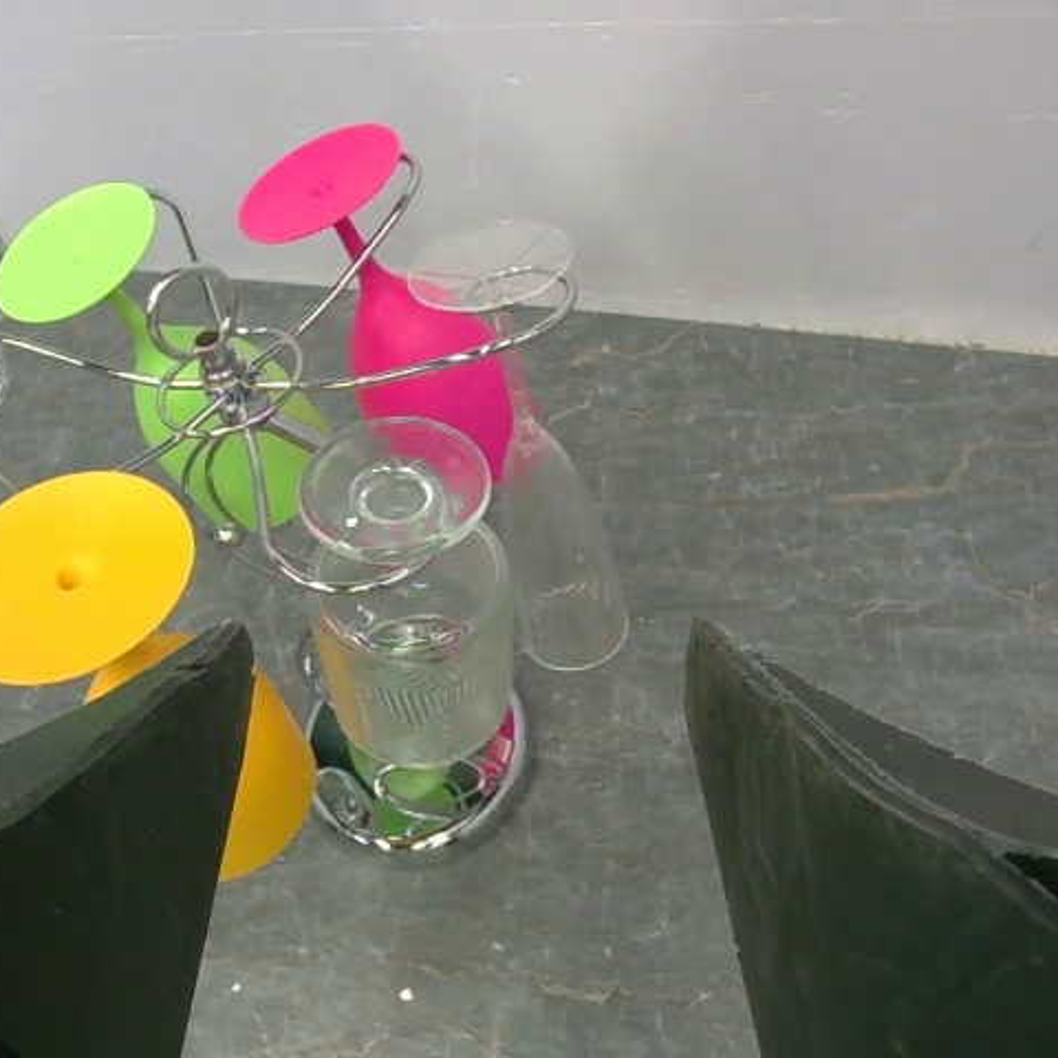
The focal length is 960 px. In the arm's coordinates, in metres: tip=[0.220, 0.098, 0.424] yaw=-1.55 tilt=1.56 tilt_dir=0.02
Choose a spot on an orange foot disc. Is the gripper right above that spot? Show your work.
Orange foot disc: at (67, 574)
Going straight down, the gripper lands: below the image
Offset right in the image ≈ -0.136 m
Offset up in the image ≈ 0.086 m
Image right, in the arm's axes = (cos(yaw), sin(yaw)) = (cos(-1.55), sin(-1.55)) = (0.021, -1.000)
Image up, in the arm's axes = (-sin(yaw), cos(yaw)) = (1.000, 0.021)
Move = offset right × image right + offset up × image up = -0.136 × (0.021, -1.000) + 0.086 × (1.000, 0.021) = (0.083, 0.138) m
Goal = tip + move = (0.220, 0.098) + (0.083, 0.138) = (0.303, 0.236) m
Length of the move = √(0.083² + 0.138²) = 0.161 m
Lined up (within 0.02 m)? 0.161 ≥ 0.02, so no
